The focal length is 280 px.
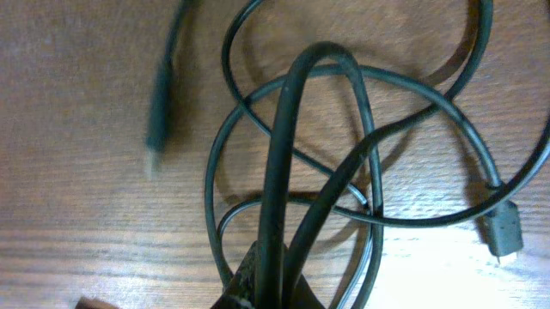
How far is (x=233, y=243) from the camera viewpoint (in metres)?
0.14

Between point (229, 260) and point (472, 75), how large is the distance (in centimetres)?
13.5

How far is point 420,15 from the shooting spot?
107 millimetres

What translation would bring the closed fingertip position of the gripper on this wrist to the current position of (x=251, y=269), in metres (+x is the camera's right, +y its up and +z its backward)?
(-0.005, 0.005, 0.024)

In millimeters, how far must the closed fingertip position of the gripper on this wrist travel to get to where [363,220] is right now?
49

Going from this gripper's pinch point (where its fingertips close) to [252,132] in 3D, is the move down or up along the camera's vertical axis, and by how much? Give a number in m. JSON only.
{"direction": "up", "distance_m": 0.044}

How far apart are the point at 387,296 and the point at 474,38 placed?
0.12 m

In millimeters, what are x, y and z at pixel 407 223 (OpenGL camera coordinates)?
(59, -30, -120)

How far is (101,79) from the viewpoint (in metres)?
0.13

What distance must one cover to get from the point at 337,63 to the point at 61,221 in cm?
16.4

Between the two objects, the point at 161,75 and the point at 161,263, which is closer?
the point at 161,75

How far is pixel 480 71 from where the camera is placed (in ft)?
0.35

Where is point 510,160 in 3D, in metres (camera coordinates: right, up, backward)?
(0.097, -0.003, -0.113)

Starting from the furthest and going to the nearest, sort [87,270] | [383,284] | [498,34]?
1. [87,270]
2. [383,284]
3. [498,34]

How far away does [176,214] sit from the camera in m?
0.14

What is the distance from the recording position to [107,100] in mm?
132

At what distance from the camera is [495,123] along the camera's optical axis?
111 millimetres

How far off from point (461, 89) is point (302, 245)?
8.9 cm

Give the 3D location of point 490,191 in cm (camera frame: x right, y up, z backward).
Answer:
(9.2, -1.6, -11.6)

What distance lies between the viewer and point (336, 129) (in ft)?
0.39

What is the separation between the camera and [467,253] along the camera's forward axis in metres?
0.12

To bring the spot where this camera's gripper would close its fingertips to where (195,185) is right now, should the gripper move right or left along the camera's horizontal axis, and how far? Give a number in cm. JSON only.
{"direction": "left", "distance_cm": 3.7}

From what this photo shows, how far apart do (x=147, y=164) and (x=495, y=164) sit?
0.15 metres

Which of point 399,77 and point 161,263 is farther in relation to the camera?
point 161,263

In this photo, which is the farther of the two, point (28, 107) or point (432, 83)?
point (28, 107)

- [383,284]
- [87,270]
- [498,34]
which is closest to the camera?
[498,34]

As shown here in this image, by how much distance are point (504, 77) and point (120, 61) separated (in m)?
0.16
